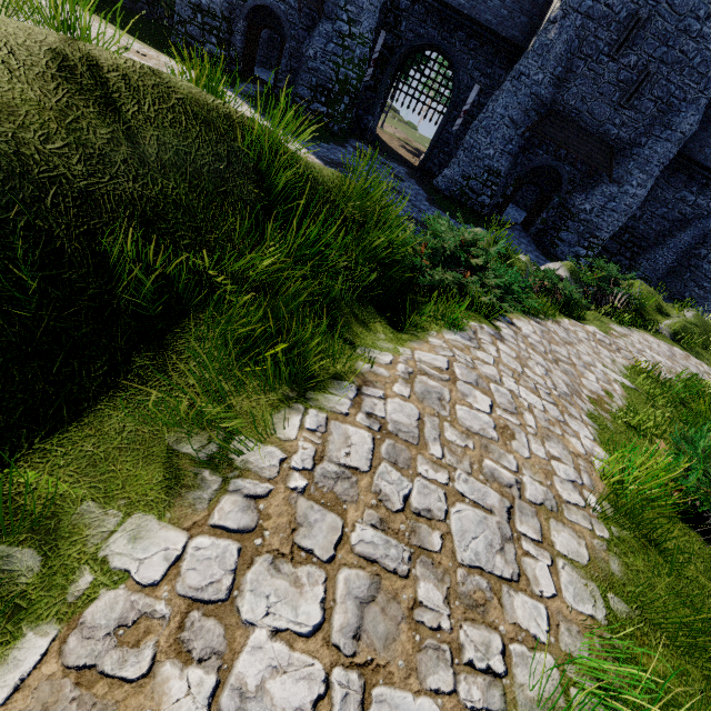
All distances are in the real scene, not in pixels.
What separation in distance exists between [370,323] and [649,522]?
310cm

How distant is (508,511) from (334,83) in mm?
26679

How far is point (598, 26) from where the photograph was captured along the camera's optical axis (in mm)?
18766

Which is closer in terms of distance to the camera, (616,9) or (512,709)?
(512,709)

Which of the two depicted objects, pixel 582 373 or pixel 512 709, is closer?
pixel 512 709

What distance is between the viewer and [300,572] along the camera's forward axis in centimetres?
186

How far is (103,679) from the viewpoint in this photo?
1396mm

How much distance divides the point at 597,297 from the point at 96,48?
13.9m

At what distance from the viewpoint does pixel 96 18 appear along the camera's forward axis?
18516 millimetres

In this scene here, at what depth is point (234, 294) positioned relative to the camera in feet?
10.2

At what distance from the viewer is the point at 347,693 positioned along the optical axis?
5.26 feet

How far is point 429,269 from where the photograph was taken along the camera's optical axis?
583 cm

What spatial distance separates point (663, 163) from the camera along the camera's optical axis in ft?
70.0

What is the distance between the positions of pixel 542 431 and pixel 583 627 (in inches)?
69.5

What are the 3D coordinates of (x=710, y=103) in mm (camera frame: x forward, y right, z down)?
(20922, 20889, -14809)

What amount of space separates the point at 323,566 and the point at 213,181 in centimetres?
332

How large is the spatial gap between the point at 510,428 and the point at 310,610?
2430 mm

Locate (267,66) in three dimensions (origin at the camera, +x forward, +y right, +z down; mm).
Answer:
(29547, -7341, -24053)

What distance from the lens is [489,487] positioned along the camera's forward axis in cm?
273

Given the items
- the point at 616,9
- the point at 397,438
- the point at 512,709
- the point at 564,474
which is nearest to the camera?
the point at 512,709

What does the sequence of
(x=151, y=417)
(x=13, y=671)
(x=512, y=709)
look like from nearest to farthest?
(x=13, y=671), (x=512, y=709), (x=151, y=417)

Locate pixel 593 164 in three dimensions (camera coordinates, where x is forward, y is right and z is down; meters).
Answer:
(21.52, 14.42, -11.53)
